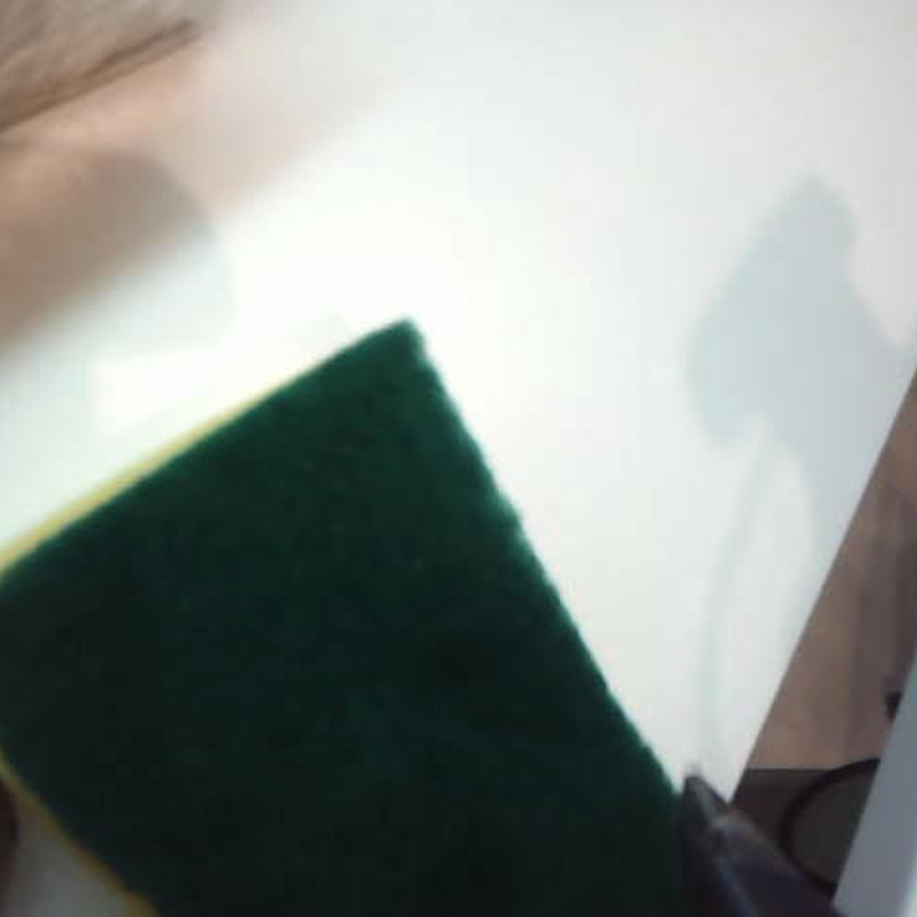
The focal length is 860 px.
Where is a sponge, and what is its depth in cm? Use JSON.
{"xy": [289, 679], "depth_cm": 12.1}
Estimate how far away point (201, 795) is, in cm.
11.2
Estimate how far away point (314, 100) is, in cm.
14.6
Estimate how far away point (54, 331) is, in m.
0.12
